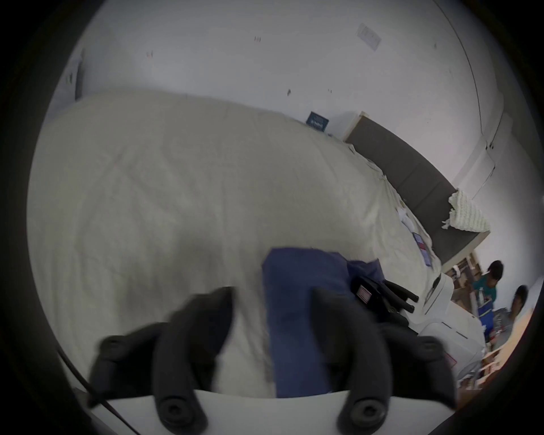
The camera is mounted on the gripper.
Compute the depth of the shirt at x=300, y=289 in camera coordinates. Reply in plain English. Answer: Approximately 17.6 centimeters.
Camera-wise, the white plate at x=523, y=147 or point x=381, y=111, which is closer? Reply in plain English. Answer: The camera can't see the white plate from here.
